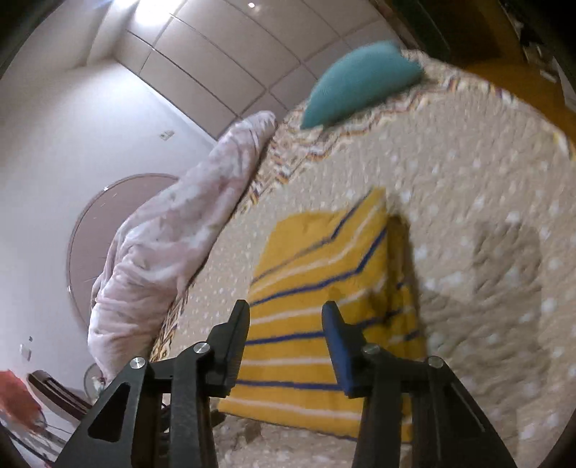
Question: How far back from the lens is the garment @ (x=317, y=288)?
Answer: 18 cm.

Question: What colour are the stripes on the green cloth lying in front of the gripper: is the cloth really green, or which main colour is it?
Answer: Yellow

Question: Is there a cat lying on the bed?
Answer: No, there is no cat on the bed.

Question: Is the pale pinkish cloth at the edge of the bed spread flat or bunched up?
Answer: Bunched up

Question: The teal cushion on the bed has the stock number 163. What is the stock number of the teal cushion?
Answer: The teal cushion's stock number is 163.

